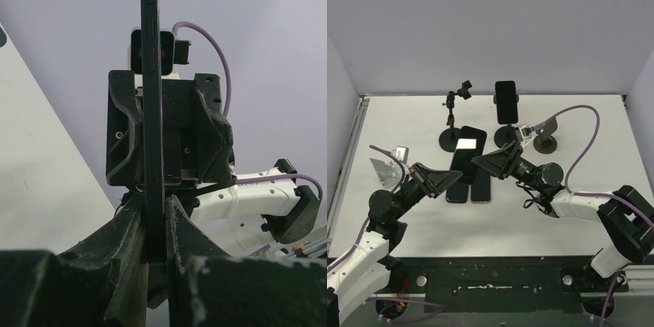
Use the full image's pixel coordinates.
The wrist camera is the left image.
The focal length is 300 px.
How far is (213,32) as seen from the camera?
80.1cm

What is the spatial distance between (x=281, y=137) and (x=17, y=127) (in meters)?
0.685

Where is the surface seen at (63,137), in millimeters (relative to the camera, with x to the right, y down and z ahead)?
(-263, -68, 777)

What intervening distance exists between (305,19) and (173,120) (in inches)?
29.29

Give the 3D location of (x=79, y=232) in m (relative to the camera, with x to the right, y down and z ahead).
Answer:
(-0.174, 0.143, 0.611)

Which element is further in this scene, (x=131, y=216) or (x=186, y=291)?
(x=131, y=216)

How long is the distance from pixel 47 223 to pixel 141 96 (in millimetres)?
383

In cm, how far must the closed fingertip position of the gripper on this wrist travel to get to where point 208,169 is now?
7.4

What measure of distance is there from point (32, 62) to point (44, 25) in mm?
104

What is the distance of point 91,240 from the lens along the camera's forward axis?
86 millimetres

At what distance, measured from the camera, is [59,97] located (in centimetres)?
83.9

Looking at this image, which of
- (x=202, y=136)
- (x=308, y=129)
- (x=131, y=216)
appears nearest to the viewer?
(x=131, y=216)

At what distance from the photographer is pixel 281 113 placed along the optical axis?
2.753 feet

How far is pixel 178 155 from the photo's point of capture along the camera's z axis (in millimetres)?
247

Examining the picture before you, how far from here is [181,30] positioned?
31.43 inches

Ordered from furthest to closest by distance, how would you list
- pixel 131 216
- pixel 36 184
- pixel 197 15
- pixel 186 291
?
pixel 197 15 → pixel 36 184 → pixel 131 216 → pixel 186 291

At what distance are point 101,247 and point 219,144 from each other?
0.122m

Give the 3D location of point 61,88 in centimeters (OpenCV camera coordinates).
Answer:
(-28.8, -21.0, 83.5)

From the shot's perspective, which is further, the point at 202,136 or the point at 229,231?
the point at 229,231

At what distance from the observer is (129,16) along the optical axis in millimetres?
791

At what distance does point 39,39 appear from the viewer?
818 mm

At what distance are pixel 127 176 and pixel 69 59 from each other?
0.716 m

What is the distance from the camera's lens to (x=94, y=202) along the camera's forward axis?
75.2 centimetres

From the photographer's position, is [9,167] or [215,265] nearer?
[215,265]

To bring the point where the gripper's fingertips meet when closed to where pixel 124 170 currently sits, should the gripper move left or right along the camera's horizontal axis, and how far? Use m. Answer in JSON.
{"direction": "left", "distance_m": 0.024}

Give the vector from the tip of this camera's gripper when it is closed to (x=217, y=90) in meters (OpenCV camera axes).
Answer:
(0.050, -0.081, 0.105)

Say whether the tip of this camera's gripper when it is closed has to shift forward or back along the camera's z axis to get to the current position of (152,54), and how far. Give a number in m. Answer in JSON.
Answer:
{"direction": "back", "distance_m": 0.028}
